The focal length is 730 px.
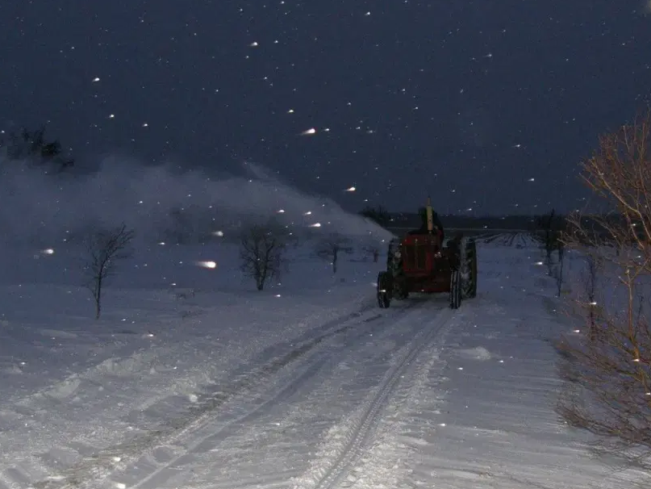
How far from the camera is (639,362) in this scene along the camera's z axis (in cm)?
697

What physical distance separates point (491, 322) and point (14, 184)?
2875 cm

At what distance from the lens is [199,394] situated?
12146 millimetres

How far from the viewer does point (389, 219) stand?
74.2m

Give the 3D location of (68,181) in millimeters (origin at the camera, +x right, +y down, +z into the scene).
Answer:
(-12980, -3149, 38477)

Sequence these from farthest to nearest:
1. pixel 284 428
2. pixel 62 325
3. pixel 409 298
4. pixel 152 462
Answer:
1. pixel 409 298
2. pixel 62 325
3. pixel 284 428
4. pixel 152 462

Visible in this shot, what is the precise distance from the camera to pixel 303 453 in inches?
347

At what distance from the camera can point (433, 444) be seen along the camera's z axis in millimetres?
9568

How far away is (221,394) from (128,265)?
34084mm

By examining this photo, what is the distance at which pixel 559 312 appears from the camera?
1038 inches

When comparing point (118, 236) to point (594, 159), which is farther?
point (118, 236)

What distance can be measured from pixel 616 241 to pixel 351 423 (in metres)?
4.91

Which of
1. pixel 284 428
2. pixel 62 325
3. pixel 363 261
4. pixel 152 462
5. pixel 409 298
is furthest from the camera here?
pixel 363 261

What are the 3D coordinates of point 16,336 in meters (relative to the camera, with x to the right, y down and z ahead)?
(-7.37, 2.21, 18.10)

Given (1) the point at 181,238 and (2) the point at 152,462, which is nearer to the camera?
(2) the point at 152,462

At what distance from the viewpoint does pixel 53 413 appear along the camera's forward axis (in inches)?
417

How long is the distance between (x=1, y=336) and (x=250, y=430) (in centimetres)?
1003

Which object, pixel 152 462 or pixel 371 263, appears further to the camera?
pixel 371 263

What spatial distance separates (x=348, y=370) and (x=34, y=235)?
104 feet

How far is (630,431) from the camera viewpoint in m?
7.45

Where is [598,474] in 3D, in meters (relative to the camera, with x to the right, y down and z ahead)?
(3.46, 2.90, 8.93)

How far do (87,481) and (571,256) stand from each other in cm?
5049

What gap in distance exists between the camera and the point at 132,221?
1564 inches
